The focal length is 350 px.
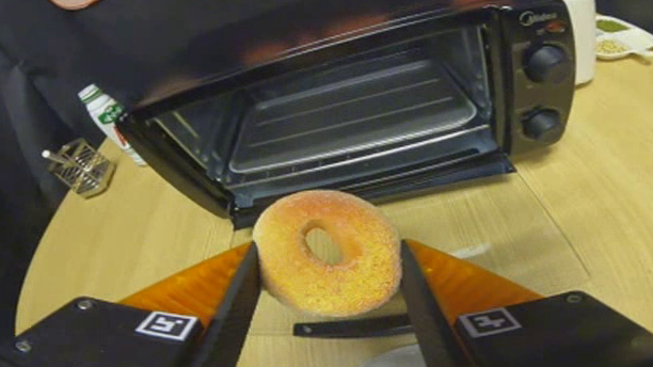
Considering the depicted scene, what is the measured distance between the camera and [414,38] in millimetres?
208

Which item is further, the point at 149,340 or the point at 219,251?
the point at 219,251

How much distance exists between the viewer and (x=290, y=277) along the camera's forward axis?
0.460 feet

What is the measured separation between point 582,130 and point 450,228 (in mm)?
194

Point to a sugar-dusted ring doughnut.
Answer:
(333,289)

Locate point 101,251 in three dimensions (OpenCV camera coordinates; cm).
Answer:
(-31.2, 12.4, 41.2)

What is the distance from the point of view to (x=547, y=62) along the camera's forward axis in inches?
7.42

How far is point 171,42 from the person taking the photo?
733mm

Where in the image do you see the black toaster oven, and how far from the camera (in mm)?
(385,13), 228 mm

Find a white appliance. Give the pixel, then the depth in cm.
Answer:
(577, 13), 26.4 cm

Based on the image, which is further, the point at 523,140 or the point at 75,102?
the point at 75,102

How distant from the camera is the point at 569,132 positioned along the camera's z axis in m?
0.300

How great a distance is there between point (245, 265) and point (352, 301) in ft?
0.150

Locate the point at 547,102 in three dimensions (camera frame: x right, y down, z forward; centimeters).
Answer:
(17.6, -6.6, 23.0)

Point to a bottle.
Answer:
[104, 114]

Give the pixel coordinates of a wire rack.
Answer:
(348, 120)

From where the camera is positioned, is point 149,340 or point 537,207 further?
point 537,207

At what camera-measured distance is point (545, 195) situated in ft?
0.866

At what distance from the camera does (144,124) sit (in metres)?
0.254

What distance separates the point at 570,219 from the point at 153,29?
90.7 cm

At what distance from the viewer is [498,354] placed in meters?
0.067

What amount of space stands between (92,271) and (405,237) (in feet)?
1.326

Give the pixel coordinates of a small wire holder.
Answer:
(81, 168)
